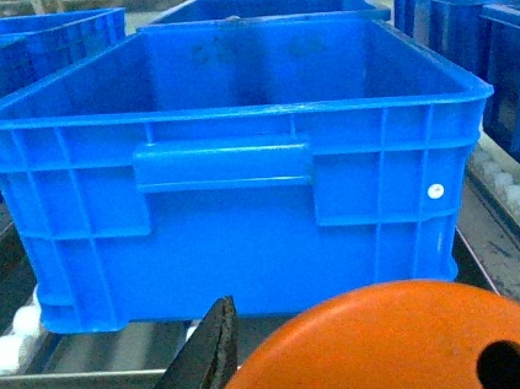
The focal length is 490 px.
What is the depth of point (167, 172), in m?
0.278
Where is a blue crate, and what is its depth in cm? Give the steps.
Position in the image: (271, 163)
Edge pixels: (3, 190), (474, 145)
Size in the image = sqrt((474 - 3)**2 + (190 - 145)**2) = 473 px
Physical size ~ 29.0 cm
Distance from the camera = focal length * physical size / size in the image = 490 * 29.0 / 473 = 30.0 cm
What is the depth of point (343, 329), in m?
0.066
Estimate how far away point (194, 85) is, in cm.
66.9
